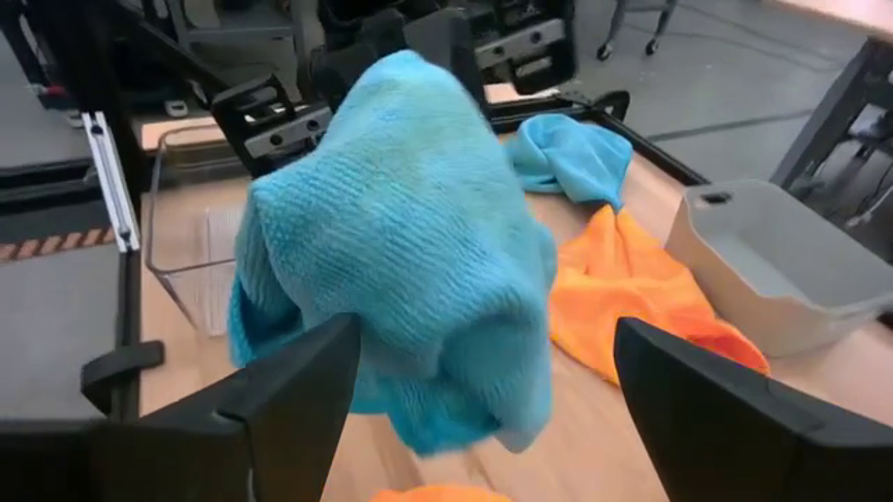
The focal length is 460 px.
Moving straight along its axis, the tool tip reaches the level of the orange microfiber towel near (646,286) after 316 mm.
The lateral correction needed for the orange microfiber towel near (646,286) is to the right.
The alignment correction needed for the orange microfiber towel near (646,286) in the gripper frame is 187 mm to the right and 133 mm down.
